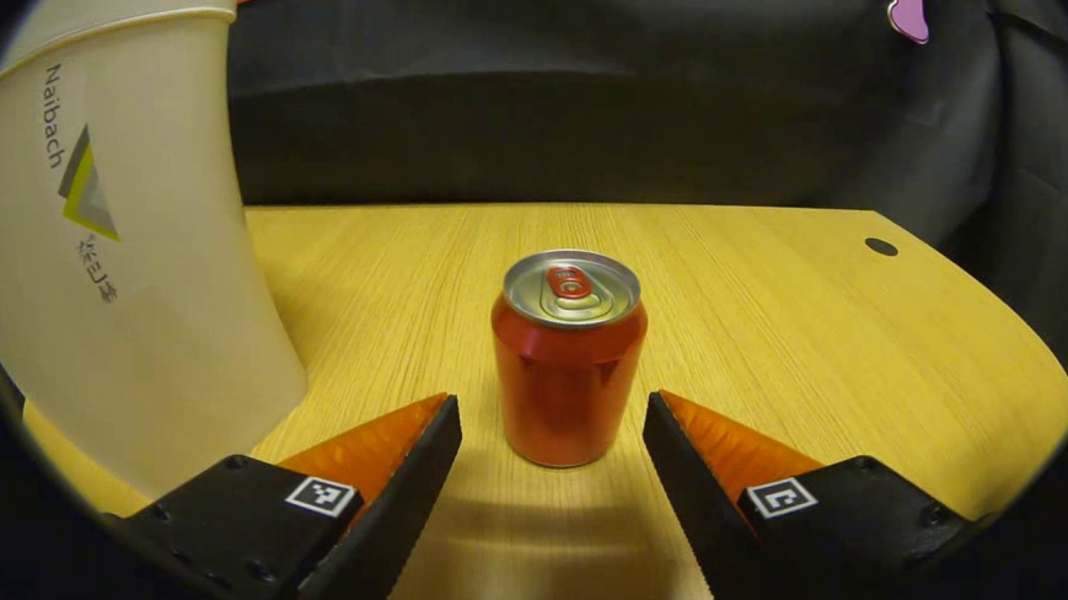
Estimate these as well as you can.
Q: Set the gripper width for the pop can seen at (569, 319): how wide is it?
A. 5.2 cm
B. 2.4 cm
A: A
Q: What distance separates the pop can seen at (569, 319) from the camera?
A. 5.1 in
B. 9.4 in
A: A
